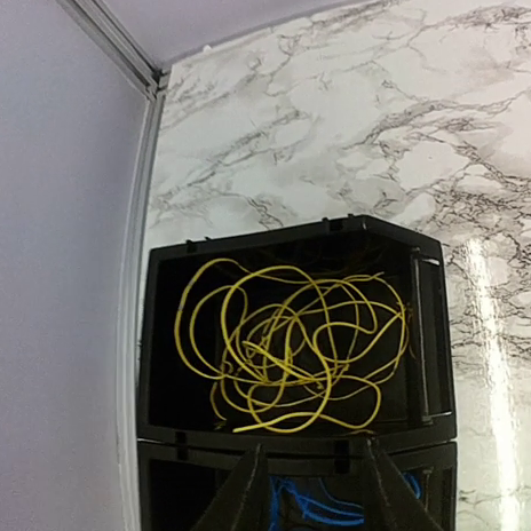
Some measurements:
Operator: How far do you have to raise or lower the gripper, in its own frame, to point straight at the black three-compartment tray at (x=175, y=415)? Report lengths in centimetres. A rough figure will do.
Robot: 9 down
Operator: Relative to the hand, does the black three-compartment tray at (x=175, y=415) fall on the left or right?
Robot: left
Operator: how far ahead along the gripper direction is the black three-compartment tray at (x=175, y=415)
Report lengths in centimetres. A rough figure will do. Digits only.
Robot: 10
